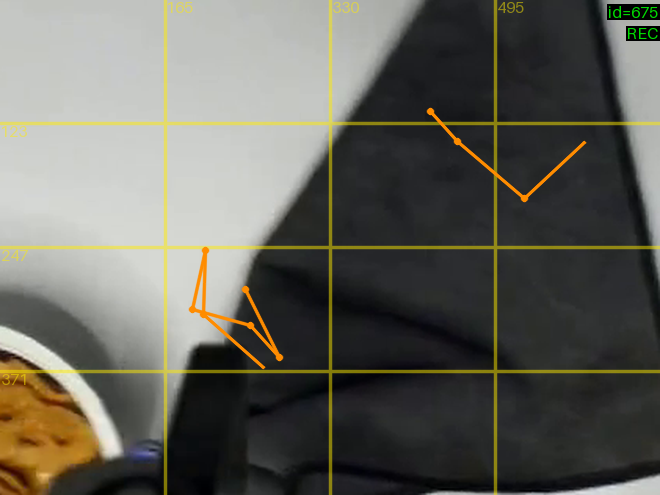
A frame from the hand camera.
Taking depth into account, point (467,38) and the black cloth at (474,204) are 75 mm apart.
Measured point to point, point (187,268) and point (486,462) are 167 mm apart.
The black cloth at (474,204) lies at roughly 527 mm from the camera.
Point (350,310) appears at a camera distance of 527 mm.
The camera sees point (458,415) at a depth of 506 mm.
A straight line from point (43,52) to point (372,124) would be 160 mm long.
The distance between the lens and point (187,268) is 548 mm.
